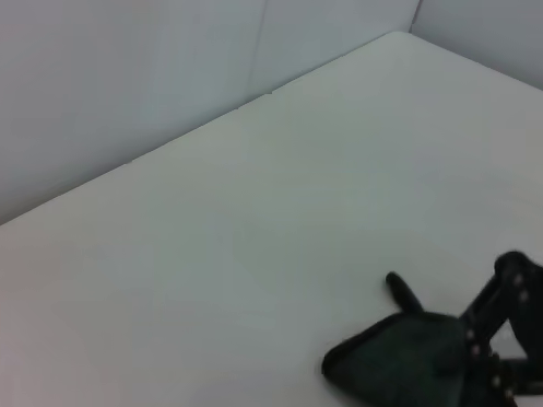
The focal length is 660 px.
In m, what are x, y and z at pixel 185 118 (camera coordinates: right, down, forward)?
(-0.077, -0.076, 0.597)

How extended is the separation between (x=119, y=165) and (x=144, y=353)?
20.6cm

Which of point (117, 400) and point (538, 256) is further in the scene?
point (538, 256)

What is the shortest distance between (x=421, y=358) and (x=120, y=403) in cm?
17.3

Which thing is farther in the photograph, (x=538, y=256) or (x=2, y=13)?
(x=538, y=256)

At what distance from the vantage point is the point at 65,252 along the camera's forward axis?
448 millimetres

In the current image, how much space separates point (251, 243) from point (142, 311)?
0.109 metres

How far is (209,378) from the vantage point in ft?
1.283

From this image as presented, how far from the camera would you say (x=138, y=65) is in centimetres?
50.4

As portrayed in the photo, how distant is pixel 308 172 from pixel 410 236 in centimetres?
10.8

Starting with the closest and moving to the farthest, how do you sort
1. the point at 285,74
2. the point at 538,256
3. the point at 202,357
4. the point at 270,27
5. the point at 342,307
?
the point at 202,357 → the point at 342,307 → the point at 538,256 → the point at 270,27 → the point at 285,74

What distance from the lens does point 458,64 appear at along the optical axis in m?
0.880

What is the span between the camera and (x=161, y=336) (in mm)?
408

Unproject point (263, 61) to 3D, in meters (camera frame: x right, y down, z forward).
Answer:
(-0.008, -0.139, 0.659)

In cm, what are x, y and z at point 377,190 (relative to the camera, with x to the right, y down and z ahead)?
(9.4, -1.1, 59.3)

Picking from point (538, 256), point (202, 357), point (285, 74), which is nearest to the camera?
point (202, 357)

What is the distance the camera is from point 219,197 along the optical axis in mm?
534

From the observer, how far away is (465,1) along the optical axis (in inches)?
35.33

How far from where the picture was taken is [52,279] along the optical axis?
1.399ft

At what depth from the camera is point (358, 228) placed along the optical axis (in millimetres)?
542

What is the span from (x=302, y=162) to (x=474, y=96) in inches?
12.14

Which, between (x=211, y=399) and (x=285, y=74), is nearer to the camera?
(x=211, y=399)

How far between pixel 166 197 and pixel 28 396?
0.661ft
